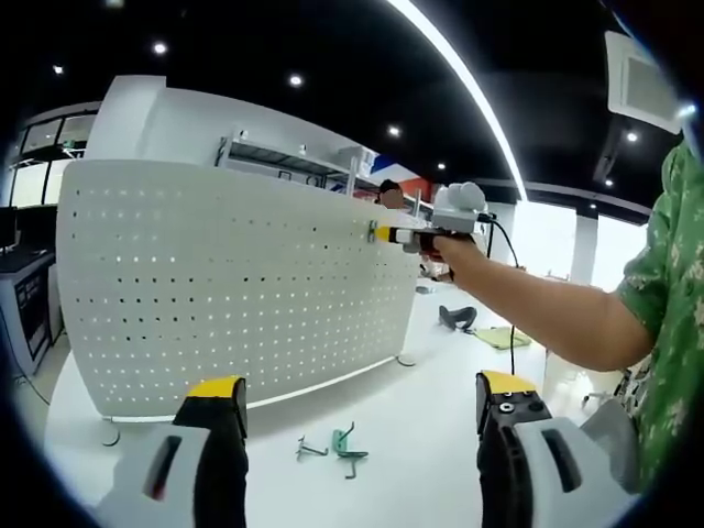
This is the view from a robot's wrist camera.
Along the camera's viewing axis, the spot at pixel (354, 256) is 41.9 cm out.
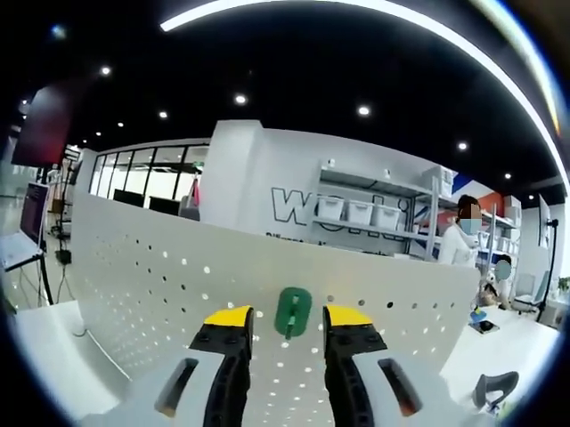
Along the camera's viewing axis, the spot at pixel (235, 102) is 257.3 cm out.
